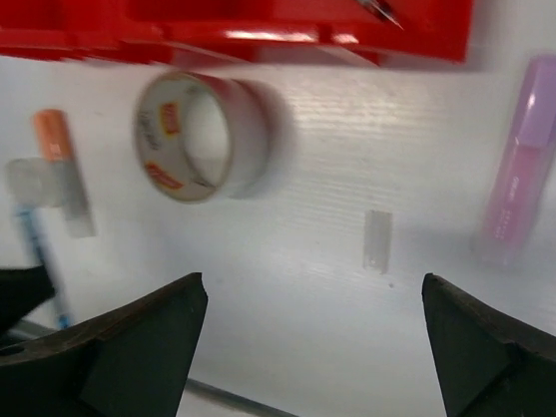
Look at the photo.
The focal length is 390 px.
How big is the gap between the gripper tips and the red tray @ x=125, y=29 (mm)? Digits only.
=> 174
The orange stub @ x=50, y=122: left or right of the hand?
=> left
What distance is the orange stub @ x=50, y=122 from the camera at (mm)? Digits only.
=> 342
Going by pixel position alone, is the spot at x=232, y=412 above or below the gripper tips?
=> below
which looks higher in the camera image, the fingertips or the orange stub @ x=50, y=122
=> the orange stub @ x=50, y=122
